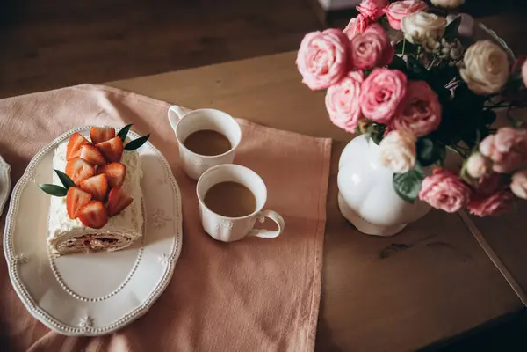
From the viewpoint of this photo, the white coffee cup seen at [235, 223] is 97 cm away.
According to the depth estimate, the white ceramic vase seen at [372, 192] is 97 cm from the camera.
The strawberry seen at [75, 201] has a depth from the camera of 91 cm.
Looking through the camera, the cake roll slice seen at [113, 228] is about 93 cm away.
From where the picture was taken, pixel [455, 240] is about 108 cm away.
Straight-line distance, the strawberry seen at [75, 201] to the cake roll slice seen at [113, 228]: 6 cm.
